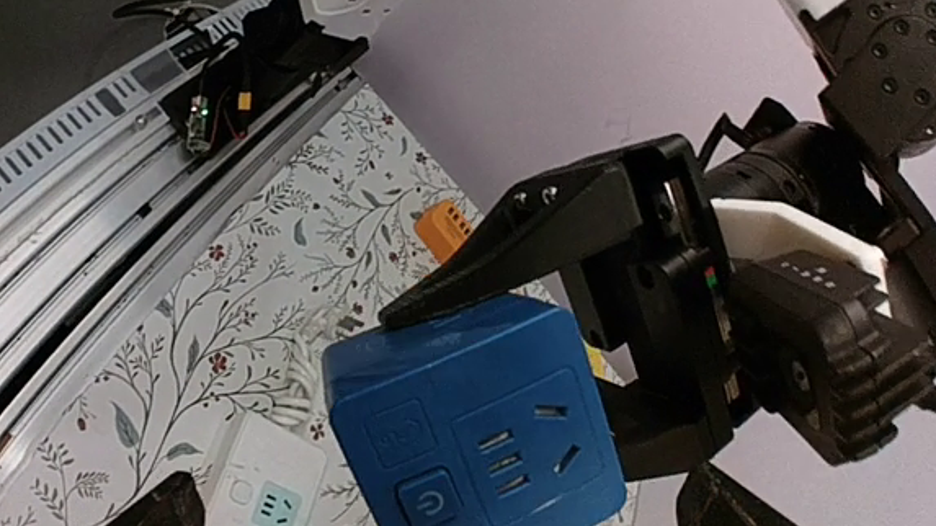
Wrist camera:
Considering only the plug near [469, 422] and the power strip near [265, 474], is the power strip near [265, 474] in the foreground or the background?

the background

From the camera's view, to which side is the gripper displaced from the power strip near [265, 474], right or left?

right

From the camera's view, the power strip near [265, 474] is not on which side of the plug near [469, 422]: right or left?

right

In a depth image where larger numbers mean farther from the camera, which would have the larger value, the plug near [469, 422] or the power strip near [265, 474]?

the power strip

